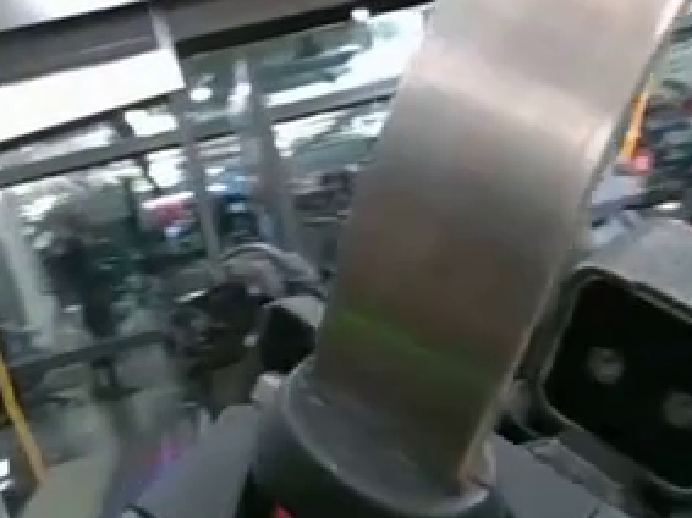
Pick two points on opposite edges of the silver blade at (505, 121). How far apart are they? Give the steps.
True size ≈ 1.7 cm
Opposite edges: (406, 74), (600, 167)
Apparent size = sqrt((600 - 406)^2 + (167 - 74)^2) = 215 px
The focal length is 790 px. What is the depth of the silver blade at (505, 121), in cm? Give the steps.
Depth = focal length * true size / apparent size = 790 * 1.7 / 215 = 6.2 cm
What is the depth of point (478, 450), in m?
0.072
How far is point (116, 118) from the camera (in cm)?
362.8
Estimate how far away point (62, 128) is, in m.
3.616
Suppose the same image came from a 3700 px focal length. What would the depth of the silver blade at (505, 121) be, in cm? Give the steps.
Depth = focal length * true size / apparent size = 3700 * 1.7 / 215 = 29.3 cm
